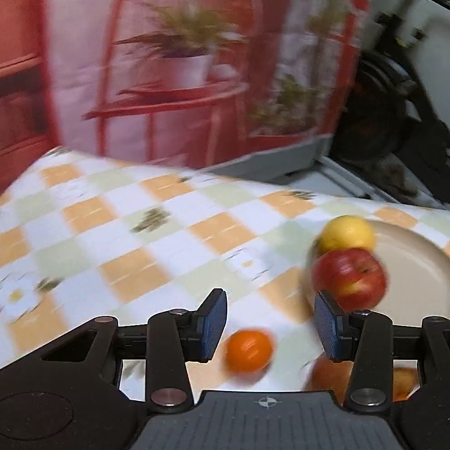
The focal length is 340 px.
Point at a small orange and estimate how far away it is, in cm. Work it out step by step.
Pixel: (249, 351)
Opposite edges: (223, 352), (274, 352)
Size in the image = 274 − 223 = 51 px
Actual size ≈ 3.9 cm
Depth = focal length × actual size / size in the image = 340 × 3.9 / 51 = 26.0 cm
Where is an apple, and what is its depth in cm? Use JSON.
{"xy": [350, 278], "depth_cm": 27.5}
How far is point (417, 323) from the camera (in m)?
0.31
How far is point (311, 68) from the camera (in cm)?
105.2
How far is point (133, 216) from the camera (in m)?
0.37
